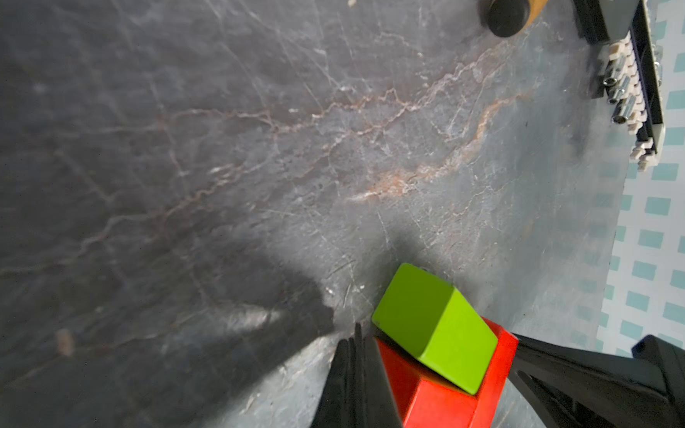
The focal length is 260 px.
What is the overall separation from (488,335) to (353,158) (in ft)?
0.348

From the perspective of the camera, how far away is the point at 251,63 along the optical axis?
0.242 ft

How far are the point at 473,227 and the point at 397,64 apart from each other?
10.3 cm

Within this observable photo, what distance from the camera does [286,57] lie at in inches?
3.11

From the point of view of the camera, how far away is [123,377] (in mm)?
69

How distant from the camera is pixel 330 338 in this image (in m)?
0.106

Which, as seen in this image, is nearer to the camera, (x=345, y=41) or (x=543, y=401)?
(x=345, y=41)

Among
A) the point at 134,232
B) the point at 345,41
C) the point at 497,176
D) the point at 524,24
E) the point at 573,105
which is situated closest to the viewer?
the point at 134,232

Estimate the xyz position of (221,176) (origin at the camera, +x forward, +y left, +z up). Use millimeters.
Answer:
(74, 34, 10)

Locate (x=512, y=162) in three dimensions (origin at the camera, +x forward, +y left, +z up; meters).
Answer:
(0.175, -0.119, 0.034)

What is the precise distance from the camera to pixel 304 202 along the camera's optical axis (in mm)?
90

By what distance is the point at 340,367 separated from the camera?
0.079 metres

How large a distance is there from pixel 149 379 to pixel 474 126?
0.169m

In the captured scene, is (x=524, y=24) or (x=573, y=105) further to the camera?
(x=573, y=105)

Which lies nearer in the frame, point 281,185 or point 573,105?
point 281,185

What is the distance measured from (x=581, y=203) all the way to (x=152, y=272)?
401 millimetres

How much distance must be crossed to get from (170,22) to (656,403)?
0.255 m

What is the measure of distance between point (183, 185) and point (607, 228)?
57.9 cm

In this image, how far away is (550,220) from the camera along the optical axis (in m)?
0.237

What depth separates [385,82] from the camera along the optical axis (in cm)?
10.2

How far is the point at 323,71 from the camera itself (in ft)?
0.284

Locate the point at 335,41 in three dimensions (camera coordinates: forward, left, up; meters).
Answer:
(0.087, 0.002, 0.055)

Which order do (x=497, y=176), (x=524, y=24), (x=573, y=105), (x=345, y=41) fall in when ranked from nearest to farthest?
(x=345, y=41)
(x=524, y=24)
(x=497, y=176)
(x=573, y=105)
